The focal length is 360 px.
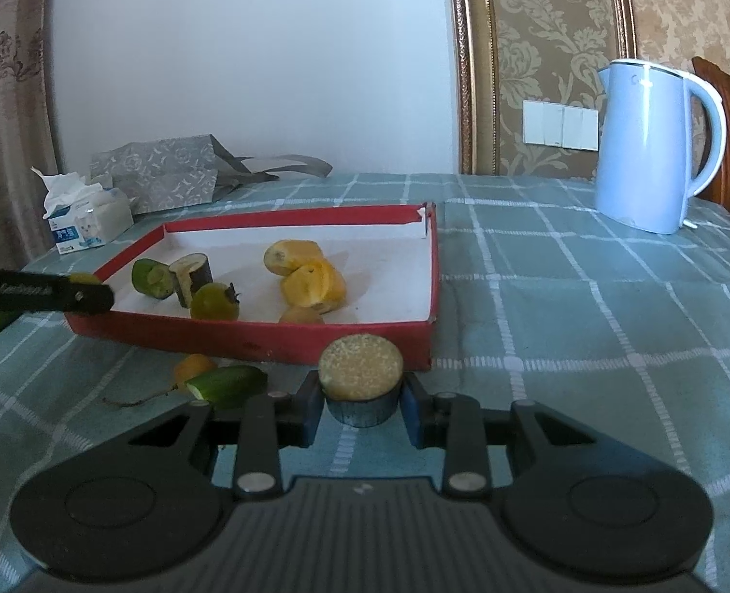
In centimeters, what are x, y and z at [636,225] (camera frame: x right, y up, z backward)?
(37.0, 9.5, -38.1)

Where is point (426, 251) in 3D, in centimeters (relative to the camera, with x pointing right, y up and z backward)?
(5.7, 4.2, -33.1)

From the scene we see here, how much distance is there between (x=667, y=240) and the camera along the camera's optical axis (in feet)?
1.15

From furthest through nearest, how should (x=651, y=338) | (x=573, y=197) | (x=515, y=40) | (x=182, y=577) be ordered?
(x=515, y=40) > (x=573, y=197) > (x=651, y=338) > (x=182, y=577)

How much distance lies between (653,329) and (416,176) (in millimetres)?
486

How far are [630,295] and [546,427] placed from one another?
25.9 centimetres

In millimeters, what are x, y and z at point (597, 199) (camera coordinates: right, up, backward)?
(342, 141, -436)

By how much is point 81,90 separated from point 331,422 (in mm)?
1262

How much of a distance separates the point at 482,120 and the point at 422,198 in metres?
0.28

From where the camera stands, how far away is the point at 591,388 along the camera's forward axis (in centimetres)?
17.8

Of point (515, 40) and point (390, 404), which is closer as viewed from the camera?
point (390, 404)

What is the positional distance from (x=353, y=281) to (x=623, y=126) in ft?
1.41

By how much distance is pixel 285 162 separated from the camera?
0.63 m

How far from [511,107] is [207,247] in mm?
609

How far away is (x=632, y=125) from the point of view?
1.127 ft

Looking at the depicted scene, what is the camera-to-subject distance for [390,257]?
0.33 m

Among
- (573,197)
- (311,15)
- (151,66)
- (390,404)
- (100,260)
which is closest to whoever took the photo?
(390,404)

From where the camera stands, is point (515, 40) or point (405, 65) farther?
point (405, 65)

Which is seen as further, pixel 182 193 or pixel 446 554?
pixel 182 193

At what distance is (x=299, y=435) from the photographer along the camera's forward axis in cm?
9.0

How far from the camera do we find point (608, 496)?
45 mm

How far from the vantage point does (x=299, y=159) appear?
62.0 cm

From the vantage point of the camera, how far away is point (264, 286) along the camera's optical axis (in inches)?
11.89
